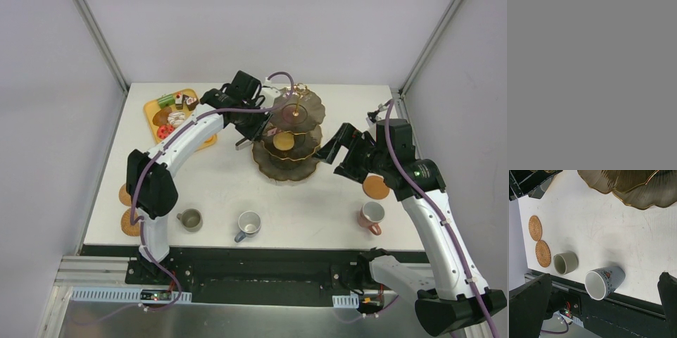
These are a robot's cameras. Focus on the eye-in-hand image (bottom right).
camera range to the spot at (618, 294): 50.0 cm
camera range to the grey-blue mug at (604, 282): 39.5 cm
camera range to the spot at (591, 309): 59.1 cm
